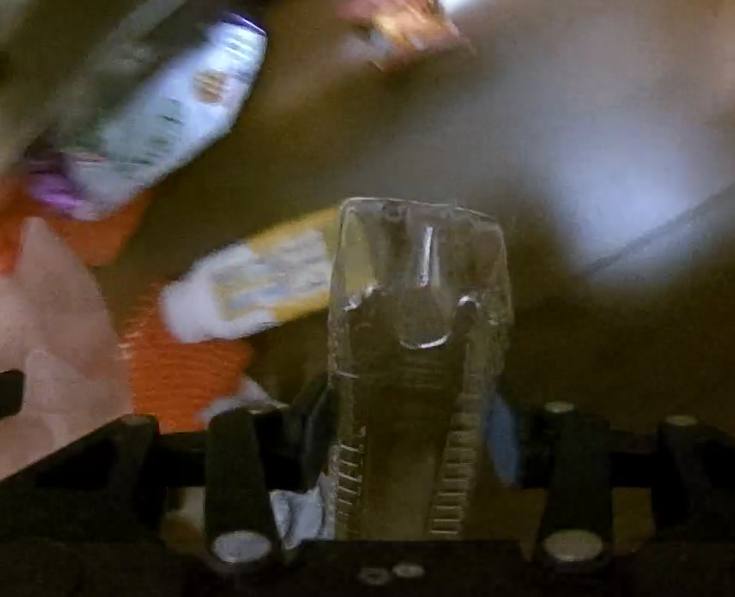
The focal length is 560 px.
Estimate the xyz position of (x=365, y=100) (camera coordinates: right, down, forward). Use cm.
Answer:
(-0.2, -11.2, 30.4)

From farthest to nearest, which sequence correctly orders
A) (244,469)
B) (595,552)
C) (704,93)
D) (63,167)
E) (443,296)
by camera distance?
(63,167) > (704,93) > (443,296) > (244,469) > (595,552)

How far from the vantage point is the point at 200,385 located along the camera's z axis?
340mm

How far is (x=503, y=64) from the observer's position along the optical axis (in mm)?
277

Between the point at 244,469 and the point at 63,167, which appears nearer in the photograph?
the point at 244,469

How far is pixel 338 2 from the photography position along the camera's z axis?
11.69 inches

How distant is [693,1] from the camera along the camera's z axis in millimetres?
236

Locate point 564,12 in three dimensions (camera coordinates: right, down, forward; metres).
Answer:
(0.104, -0.153, 0.261)

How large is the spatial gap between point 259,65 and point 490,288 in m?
0.256

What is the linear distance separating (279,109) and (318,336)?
13.7cm

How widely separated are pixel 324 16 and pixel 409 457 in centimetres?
26.8

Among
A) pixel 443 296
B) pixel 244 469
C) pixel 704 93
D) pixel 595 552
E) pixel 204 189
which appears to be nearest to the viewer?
pixel 595 552

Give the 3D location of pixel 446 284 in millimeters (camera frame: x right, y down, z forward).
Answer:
(17, -3, 121)

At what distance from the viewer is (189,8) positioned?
0.225 m

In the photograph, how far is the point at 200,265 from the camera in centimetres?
34.3

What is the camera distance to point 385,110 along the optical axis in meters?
0.301

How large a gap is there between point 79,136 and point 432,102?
0.656ft

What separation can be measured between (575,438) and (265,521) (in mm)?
53

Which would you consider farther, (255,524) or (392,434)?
(392,434)

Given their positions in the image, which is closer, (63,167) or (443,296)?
(443,296)

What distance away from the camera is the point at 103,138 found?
0.292 m

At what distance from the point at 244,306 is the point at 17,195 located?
6.37 inches

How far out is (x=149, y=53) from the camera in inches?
9.68
